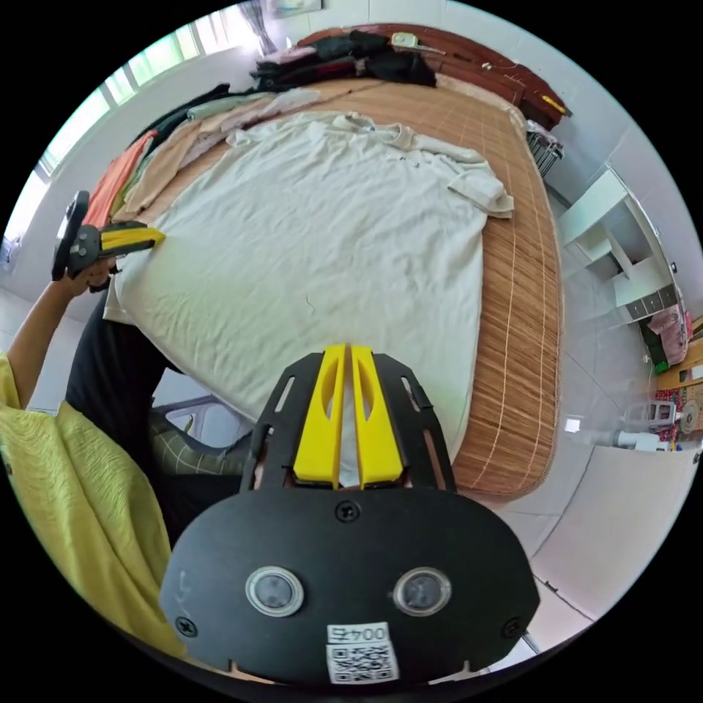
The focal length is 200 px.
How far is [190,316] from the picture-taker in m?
0.19

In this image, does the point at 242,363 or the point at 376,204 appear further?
the point at 376,204

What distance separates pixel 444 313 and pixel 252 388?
0.20m

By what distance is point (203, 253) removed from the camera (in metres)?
0.21

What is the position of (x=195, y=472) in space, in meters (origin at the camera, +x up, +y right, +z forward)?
(-0.172, -0.233, 0.219)

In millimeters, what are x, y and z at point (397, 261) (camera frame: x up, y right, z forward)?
(105, 49, 210)

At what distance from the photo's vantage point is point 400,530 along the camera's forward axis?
0.04m

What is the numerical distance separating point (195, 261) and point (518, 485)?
1.556 ft

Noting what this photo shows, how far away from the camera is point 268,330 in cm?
17.9

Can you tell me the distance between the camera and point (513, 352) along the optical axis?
0.20 metres

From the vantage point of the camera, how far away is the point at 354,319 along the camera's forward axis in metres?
0.19

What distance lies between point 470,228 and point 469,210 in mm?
41

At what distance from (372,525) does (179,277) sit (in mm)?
319

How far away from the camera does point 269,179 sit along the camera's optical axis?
0.25 m

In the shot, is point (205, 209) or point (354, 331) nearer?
point (354, 331)

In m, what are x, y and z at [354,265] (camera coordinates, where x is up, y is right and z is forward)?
(0.099, 0.002, 0.212)

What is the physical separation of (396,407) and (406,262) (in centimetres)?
18.4

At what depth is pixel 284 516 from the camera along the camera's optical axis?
0.04m

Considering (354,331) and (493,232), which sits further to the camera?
(493,232)

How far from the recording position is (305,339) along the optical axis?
176 millimetres

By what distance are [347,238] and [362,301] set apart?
9.3 centimetres
